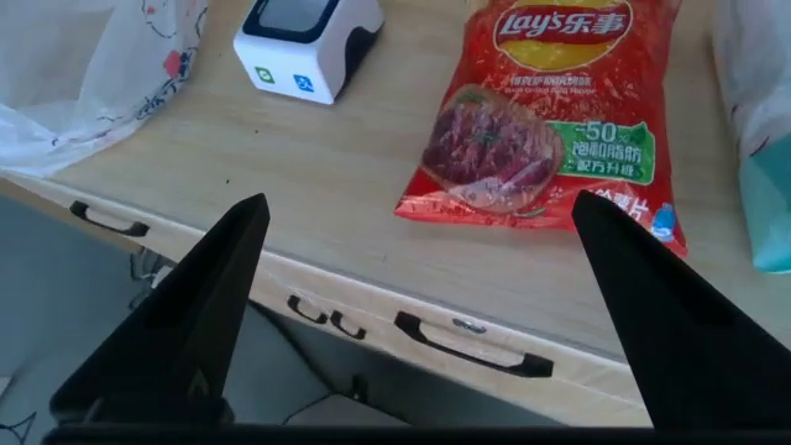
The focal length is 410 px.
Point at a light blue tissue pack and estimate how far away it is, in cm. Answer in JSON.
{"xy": [760, 136], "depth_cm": 23.5}
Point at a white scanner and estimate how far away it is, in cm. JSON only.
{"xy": [309, 45], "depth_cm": 33.2}
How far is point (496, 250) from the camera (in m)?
0.294
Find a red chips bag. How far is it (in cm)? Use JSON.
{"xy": [543, 111], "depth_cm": 24.9}
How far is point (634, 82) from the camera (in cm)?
24.5
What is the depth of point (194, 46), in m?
0.447
